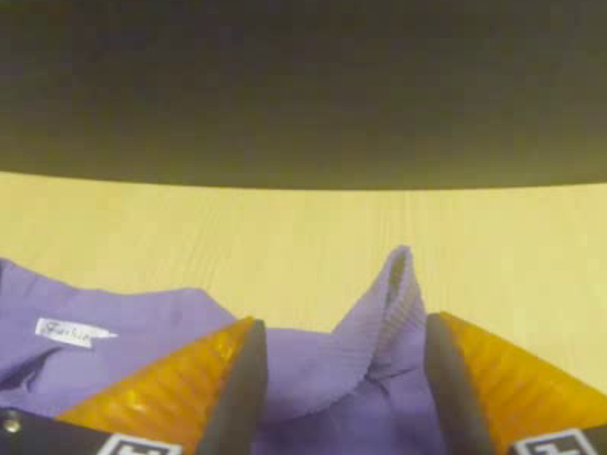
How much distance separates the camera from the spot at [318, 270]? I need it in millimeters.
282mm.
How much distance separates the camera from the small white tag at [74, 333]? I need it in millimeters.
251mm.
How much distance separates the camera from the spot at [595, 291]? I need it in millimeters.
239mm.
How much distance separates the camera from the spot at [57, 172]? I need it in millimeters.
363mm.
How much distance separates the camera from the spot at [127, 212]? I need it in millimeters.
334mm.
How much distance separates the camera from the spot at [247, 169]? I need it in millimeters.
326mm.
